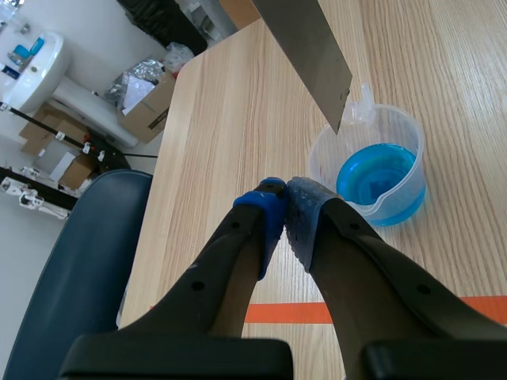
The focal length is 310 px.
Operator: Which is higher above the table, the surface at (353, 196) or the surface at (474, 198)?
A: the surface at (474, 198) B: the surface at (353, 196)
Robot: B
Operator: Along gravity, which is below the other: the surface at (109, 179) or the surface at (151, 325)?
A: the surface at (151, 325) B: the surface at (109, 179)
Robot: B
